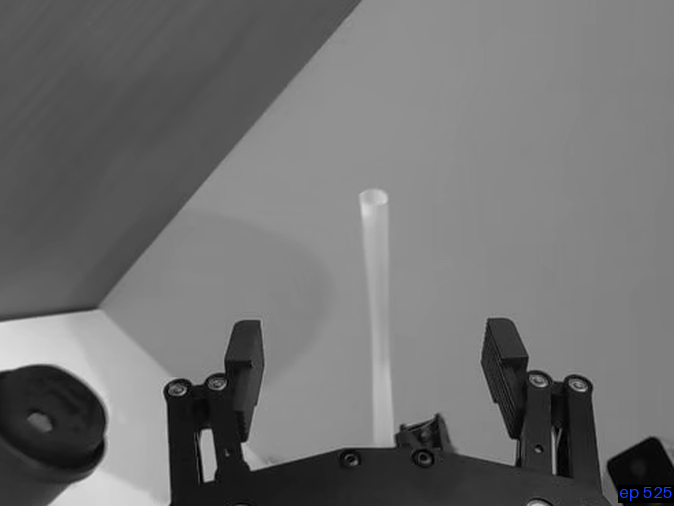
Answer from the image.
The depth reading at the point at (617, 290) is 68.8 cm.
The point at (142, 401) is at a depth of 67.4 cm.
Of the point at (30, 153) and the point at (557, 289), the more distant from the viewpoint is the point at (557, 289).
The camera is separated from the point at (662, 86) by 66.5 cm.
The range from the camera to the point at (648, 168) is 67.3 cm.
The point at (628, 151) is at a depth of 67.8 cm.
